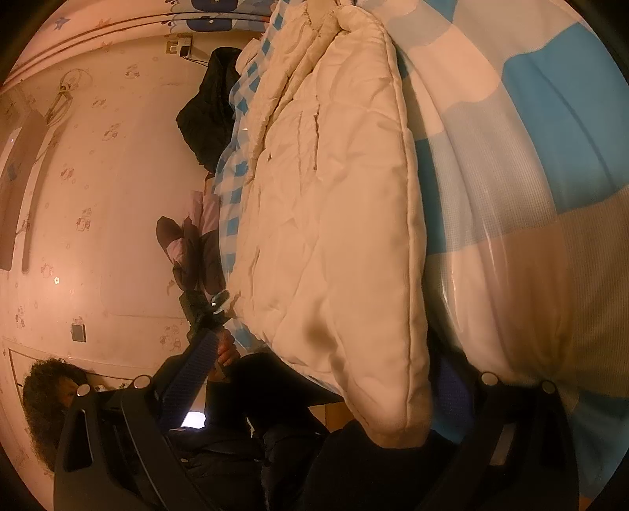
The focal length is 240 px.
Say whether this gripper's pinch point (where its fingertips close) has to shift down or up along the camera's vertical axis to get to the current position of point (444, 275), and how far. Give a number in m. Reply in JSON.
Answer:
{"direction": "up", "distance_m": 0.031}

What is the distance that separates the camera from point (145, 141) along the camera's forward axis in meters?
0.85

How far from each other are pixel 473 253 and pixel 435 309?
0.114 ft

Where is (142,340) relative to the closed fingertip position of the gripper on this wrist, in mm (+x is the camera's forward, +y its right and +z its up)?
(637, -715, -283)

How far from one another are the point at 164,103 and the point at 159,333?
3.809 feet

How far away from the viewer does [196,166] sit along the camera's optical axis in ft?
3.10

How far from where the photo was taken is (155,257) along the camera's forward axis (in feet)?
2.76

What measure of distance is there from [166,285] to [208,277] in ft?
1.10

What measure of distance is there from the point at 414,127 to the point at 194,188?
1045mm

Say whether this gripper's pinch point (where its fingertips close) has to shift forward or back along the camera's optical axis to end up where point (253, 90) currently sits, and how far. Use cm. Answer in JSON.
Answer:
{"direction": "forward", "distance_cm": 47.8}

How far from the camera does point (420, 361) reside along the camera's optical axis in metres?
0.09

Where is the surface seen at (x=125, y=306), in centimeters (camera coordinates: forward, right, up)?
(75.6, -78.3, -17.8)

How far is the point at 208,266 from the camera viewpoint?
0.68 metres

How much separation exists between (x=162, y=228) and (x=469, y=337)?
847 millimetres

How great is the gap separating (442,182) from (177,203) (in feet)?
3.49

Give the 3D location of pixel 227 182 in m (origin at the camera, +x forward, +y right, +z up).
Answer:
(0.734, -0.296, 0.267)

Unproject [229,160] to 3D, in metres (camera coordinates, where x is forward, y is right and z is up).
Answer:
(0.764, -0.306, 0.363)

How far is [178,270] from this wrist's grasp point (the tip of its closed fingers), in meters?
0.66

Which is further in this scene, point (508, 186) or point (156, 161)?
point (156, 161)

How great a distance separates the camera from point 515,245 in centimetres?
6.7

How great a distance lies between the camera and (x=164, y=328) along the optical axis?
2.687ft

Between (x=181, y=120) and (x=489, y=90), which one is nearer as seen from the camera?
(x=489, y=90)

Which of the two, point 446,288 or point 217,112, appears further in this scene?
point 217,112

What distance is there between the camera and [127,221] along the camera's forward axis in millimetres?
801

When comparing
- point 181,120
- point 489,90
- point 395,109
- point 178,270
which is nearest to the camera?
point 489,90

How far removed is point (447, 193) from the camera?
0.10 metres

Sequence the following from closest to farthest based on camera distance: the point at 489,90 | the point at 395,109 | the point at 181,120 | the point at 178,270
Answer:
the point at 489,90, the point at 395,109, the point at 178,270, the point at 181,120
